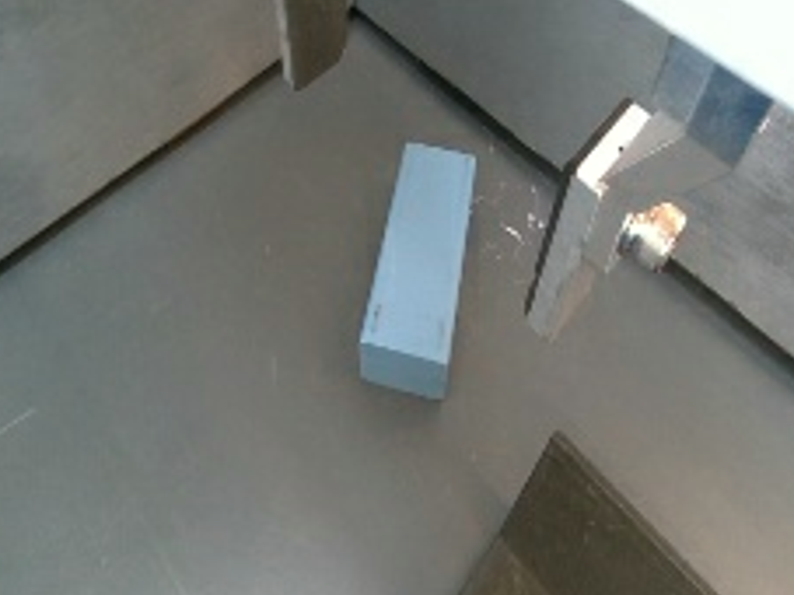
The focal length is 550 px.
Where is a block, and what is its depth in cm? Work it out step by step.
Position in the image: (414, 267)
Edge pixels: (378, 264), (461, 276)
Size in the image = √((461 − 378)² + (276 − 264)²) = 84 px
Real size ≈ 3.9 cm
Distance = focal length × real size ÷ size in the image = 550 × 3.9 ÷ 84 = 25.5 cm
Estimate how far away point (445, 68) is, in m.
0.352
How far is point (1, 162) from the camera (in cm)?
28.2
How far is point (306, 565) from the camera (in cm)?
22.3
